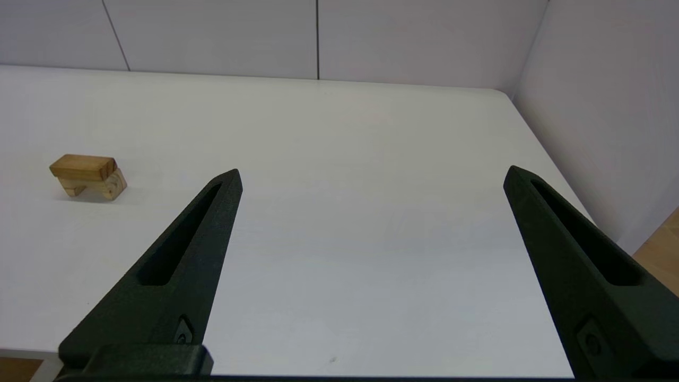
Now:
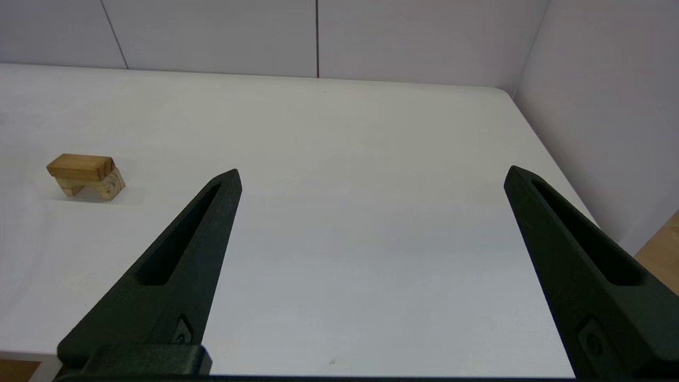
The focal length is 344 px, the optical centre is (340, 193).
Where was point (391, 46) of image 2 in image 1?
[391, 48]
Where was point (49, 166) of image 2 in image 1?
[51, 167]
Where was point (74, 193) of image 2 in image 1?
[76, 193]
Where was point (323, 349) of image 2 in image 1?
[323, 348]
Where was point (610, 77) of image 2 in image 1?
[608, 78]
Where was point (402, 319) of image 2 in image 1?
[401, 319]
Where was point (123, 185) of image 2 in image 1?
[125, 186]
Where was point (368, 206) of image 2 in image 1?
[368, 207]
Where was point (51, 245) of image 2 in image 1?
[53, 245]
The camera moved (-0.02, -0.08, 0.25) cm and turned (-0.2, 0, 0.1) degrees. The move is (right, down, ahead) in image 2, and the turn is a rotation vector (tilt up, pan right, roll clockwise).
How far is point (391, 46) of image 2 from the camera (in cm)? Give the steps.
Match in image 1: (391, 48)
Lens distortion: small
With the camera's turn undone = (391, 48) rotated by (0.2, 0, -0.1) degrees = (391, 46)
Parallax in x = 391 − 391 = 0 px, too small to triangulate
Estimated depth ≈ 61.0 cm
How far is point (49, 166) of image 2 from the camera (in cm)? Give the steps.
Match in image 1: (51, 167)
Lens distortion: small
With the camera's turn undone = (51, 167) rotated by (0.2, 0, -0.1) degrees = (51, 166)
Parallax in x = 51 − 49 = 2 px, too small to triangulate
Estimated depth ≈ 36.8 cm
